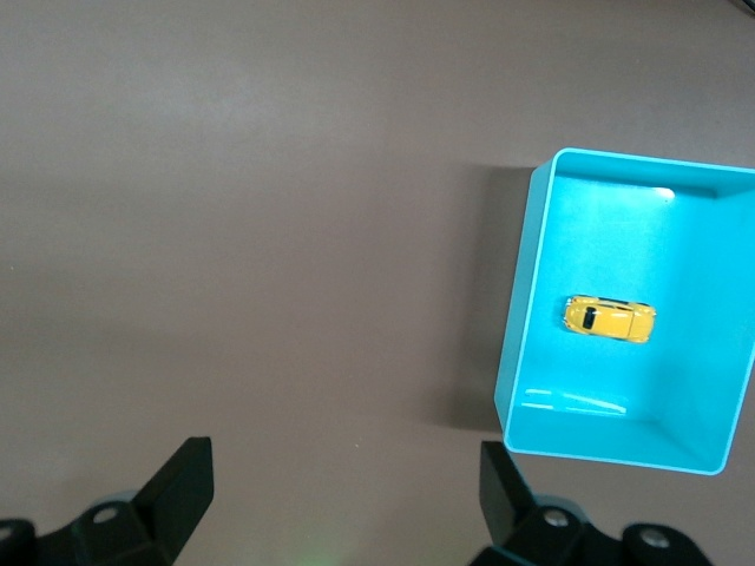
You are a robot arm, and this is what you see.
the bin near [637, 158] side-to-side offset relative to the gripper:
26 cm right.
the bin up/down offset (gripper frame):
15 cm up.
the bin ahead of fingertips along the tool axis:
29 cm.
